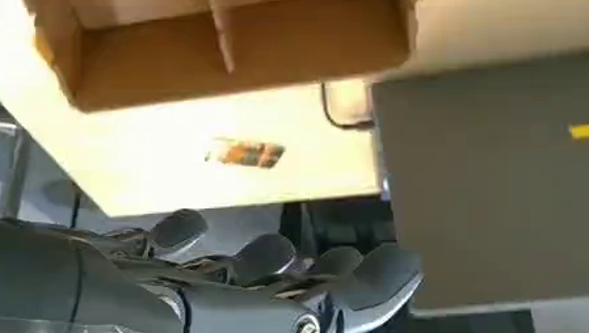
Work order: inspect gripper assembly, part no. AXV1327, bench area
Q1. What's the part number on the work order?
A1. AXV1327

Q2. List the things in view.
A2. Robot hand, table, brown box, small orange-brown item, dark grey panel, black cable

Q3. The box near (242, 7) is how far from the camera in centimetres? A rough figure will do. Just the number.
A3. 33

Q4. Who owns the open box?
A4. Can't tell from the photo

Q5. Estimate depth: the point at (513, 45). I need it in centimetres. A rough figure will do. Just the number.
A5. 46

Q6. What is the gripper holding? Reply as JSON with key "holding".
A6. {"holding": null}

